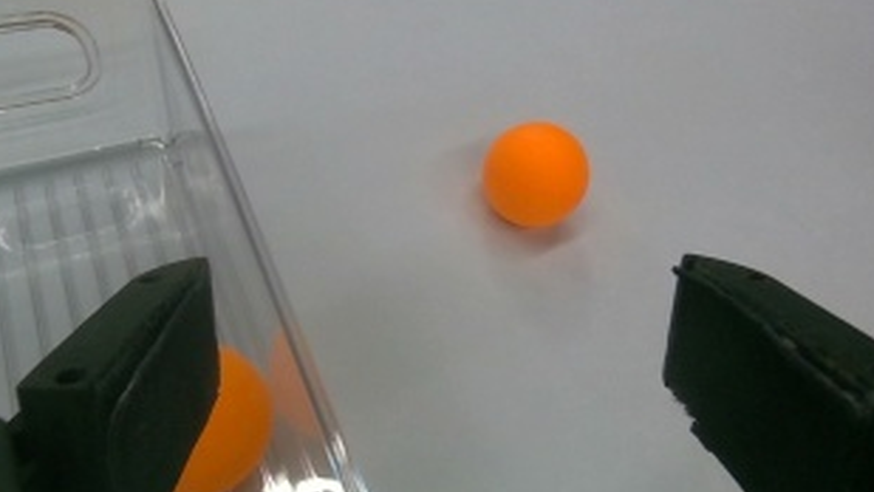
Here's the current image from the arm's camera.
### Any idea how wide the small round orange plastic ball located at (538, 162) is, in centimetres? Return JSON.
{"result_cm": 3.8}

